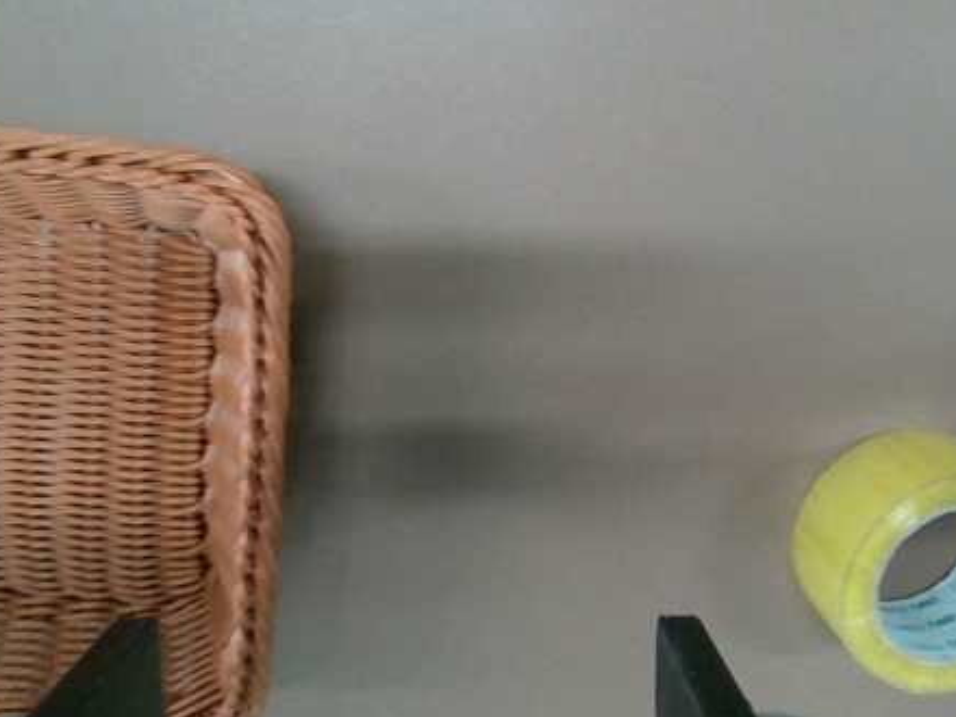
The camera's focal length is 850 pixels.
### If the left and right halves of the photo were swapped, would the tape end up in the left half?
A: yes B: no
A: yes

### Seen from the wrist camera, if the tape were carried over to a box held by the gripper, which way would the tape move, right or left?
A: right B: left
B: left

